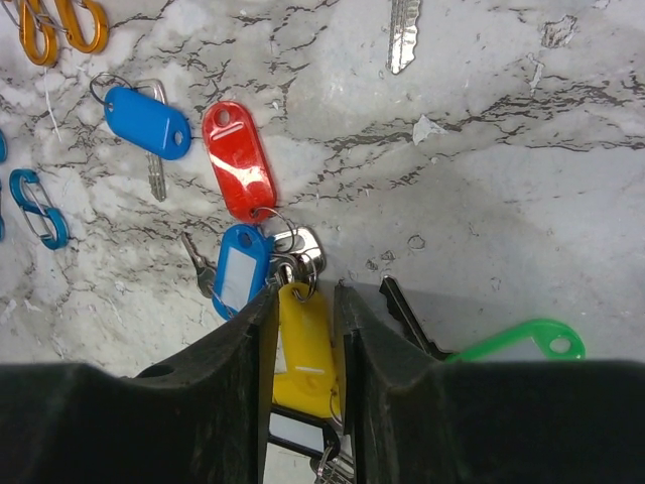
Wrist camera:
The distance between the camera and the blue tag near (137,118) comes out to 17 centimetres.
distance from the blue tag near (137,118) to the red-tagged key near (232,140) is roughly 5 centimetres
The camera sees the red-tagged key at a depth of 15 centimetres.
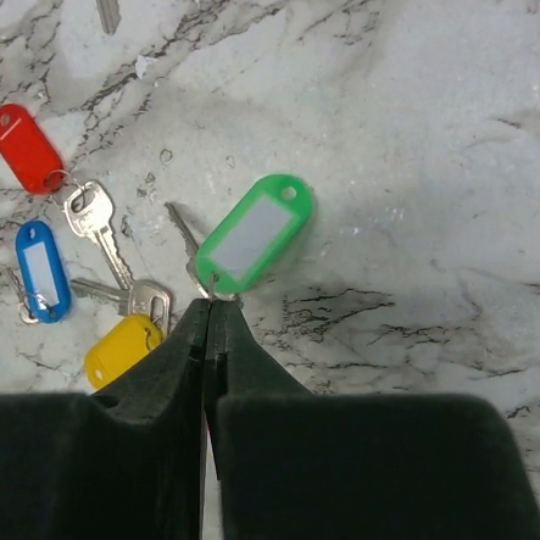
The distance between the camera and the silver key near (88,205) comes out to 21 centimetres.
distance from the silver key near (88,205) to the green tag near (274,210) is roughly 9 centimetres
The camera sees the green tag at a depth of 17 centimetres.
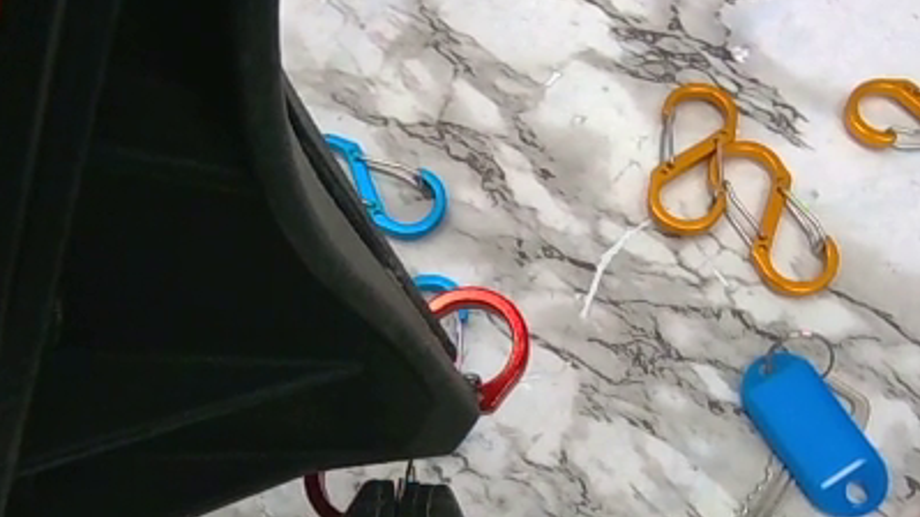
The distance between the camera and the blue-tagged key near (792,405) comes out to 24 centimetres.
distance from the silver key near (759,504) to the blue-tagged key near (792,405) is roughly 3 centimetres
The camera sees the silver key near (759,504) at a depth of 24 centimetres.
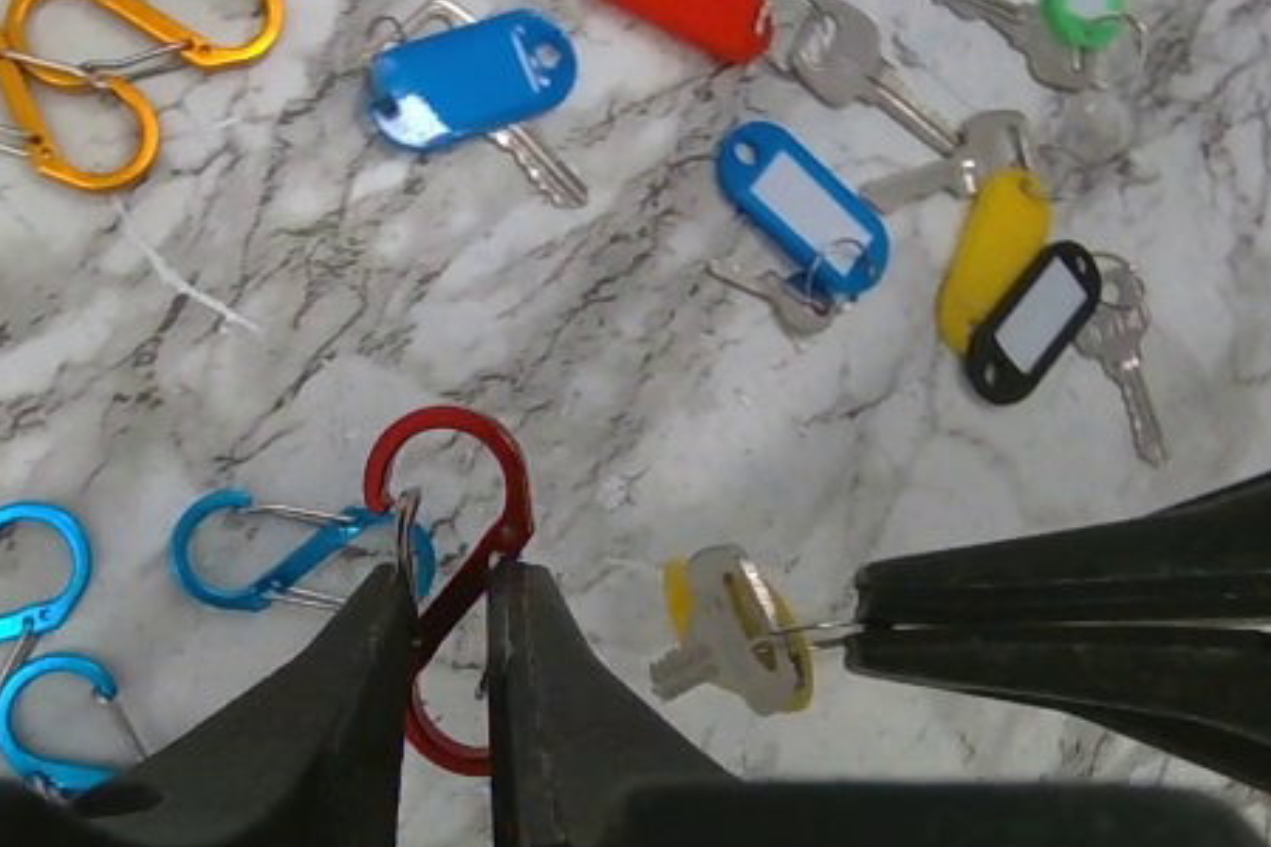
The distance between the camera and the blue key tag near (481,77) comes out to 23 centimetres.
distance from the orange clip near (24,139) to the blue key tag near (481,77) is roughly 9 centimetres
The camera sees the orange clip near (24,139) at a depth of 20 centimetres.
